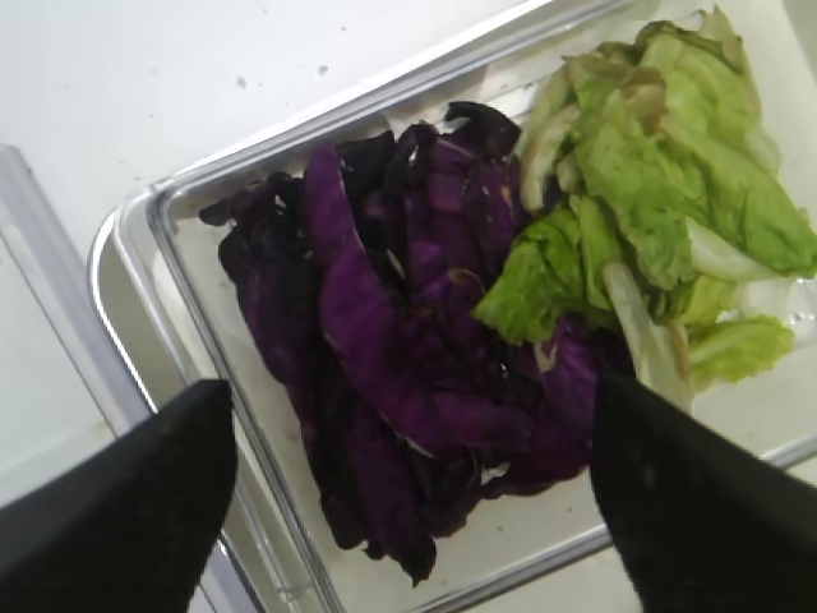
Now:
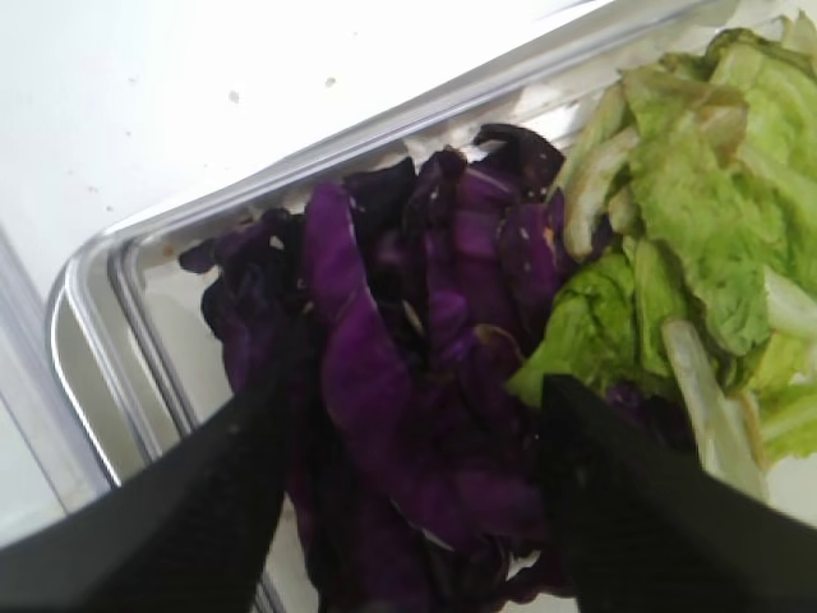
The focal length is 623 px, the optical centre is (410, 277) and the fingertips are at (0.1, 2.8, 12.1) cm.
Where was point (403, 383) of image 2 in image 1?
[387, 311]
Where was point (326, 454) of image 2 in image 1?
[324, 375]
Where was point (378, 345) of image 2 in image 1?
[365, 279]
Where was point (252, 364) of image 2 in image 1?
[262, 302]
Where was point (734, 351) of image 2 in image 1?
[662, 286]
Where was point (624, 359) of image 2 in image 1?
[573, 297]
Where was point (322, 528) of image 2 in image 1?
[323, 437]
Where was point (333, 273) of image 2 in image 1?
[328, 221]
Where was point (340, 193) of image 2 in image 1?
[332, 155]
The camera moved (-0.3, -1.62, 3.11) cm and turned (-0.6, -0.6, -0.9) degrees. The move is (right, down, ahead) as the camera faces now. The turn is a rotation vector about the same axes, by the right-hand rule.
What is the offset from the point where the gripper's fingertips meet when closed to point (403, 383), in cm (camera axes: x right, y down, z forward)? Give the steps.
In image 1: (387, 311)
Lens distortion: small
Without the rotation = (387, 311) rotated by (0.6, 0.6, 0.9) degrees = (393, 304)
Parallax in y = 304 - 383 = -79 px
Pixels from centre = 304 - 277 = 27 px
Depth = (focal length * move down - pixels from centre * move ahead) / parallax = (623 * (-1.62) - 27 * 3.11) / (-79) = (-1009.26 - 83.97) / (-79) = -1093.23 / (-79) = 13.8 cm
Right of the camera = (x - centre x) * depth / focal length = (403 - 410) * 13.8 / 623 = -0.2 cm
Down from the camera = (y - centre y) * depth / focal length = (383 - 277) * 13.8 / 623 = 2.3 cm
From the fingertips = (right, down, depth) - fingertips = (-0.2, 2.3, 13.8) - (0.1, 2.8, 12.1) = (-0.3, -0.5, 1.7) cm
Between the fingers? no
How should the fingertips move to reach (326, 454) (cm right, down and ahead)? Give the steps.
In image 1: (324, 375)
Lens distortion: small
Without the rotation = (324, 375) rotated by (0.6, 0.6, 0.9) degrees = (329, 367)
Parallax in y = 367 - 454 = -87 px
Pixels from centre = 367 - 277 = 90 px
Depth = (focal length * move down - pixels from centre * move ahead) / parallax = (623 * (-1.62) - 90 * 3.11) / (-87) = (-1009.26 - 279.9) / (-87) = -1289.16 / (-87) = 14.8 cm
Right of the camera = (x - centre x) * depth / focal length = (326 - 410) * 14.8 / 623 = -2.0 cm
Down from the camera = (y - centre y) * depth / focal length = (454 - 277) * 14.8 / 623 = 4.2 cm
From the fingertips = (right, down, depth) - fingertips = (-2.0, 4.2, 14.8) - (0.1, 2.8, 12.1) = (-2.1, 1.4, 2.7) cm
Between the fingers? no
